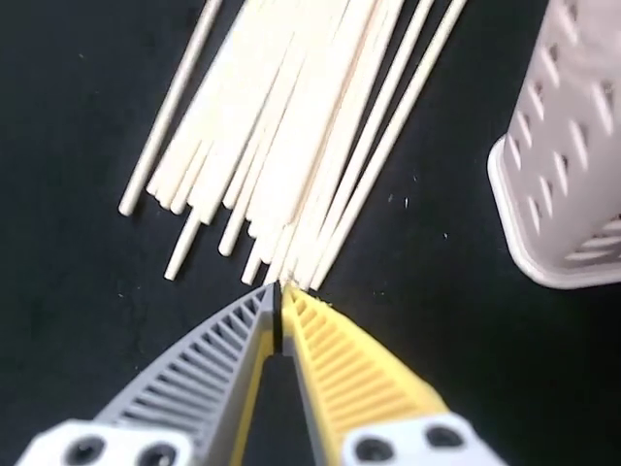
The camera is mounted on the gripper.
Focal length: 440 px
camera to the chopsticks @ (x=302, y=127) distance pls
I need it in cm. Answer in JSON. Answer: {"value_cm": 22.6}
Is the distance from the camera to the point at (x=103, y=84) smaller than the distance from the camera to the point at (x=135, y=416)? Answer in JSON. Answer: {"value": false}
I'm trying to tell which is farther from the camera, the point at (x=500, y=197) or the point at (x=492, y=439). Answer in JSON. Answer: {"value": "point at (x=500, y=197)"}
